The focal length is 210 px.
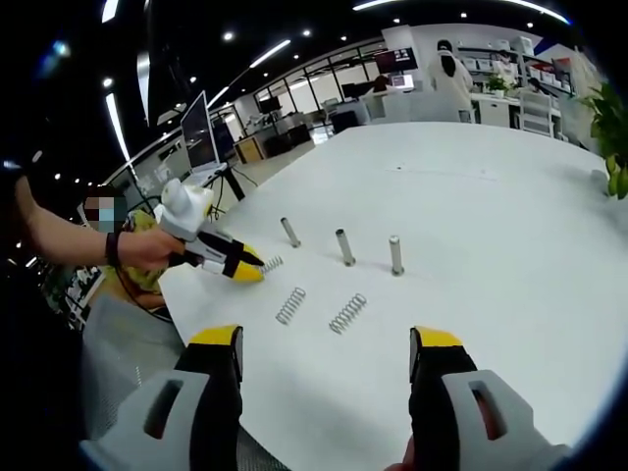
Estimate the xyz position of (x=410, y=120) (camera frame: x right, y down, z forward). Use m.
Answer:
(0.495, -0.676, 0.961)

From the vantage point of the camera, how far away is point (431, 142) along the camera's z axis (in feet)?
1.896

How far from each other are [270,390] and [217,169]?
0.559 metres

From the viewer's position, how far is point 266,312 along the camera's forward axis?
0.276 m

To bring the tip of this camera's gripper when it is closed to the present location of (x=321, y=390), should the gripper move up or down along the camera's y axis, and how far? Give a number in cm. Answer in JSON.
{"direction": "down", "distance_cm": 9.2}

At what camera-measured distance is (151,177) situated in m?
4.105

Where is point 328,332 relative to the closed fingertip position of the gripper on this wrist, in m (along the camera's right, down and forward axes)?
(0.002, 0.046, 0.100)

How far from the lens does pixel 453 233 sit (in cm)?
27.2

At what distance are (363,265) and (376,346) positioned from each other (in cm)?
12.2

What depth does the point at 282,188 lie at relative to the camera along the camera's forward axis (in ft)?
2.059

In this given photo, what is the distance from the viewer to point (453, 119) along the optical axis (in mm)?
842

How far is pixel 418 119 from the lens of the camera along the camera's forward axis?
3.076 feet

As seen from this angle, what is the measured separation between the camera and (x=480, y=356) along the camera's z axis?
13.7cm

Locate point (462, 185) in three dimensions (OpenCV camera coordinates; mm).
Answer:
(289, -112, 351)

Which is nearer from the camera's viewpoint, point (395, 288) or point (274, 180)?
point (395, 288)

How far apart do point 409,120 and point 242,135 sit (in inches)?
209.40

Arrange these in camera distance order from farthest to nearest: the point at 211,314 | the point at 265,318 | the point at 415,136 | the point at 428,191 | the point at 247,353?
1. the point at 415,136
2. the point at 428,191
3. the point at 211,314
4. the point at 265,318
5. the point at 247,353

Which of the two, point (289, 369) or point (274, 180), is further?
point (274, 180)

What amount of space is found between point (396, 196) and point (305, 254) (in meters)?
0.214

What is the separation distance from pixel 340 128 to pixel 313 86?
1.987 metres

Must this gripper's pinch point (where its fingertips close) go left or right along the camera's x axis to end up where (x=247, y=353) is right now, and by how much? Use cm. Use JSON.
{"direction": "left", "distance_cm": 10.2}

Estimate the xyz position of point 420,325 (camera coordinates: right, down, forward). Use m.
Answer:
(0.105, 0.092, 0.193)

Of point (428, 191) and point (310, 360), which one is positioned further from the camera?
point (428, 191)

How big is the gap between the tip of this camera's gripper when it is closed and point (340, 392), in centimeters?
9.9

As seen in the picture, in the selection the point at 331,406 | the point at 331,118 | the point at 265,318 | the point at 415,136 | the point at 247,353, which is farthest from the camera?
the point at 331,118

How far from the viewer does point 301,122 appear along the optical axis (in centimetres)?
479.0

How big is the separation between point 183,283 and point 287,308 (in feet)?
1.038
